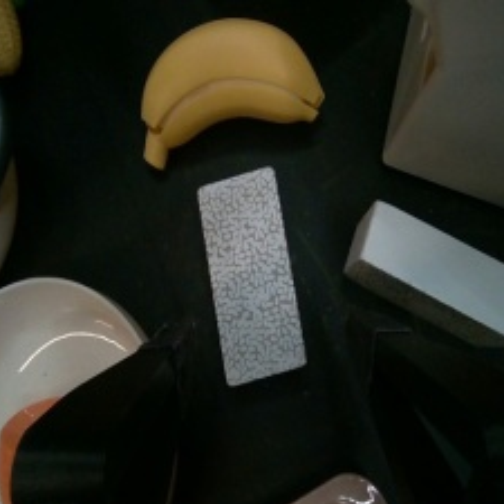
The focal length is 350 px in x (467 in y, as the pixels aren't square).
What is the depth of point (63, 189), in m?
0.20
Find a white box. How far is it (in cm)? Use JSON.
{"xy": [449, 269], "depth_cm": 14.3}
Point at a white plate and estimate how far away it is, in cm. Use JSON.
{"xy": [45, 359], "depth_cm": 17.9}
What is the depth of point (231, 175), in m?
0.19
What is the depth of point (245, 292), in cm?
16.1
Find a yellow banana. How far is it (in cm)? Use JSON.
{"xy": [236, 86], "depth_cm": 16.7}
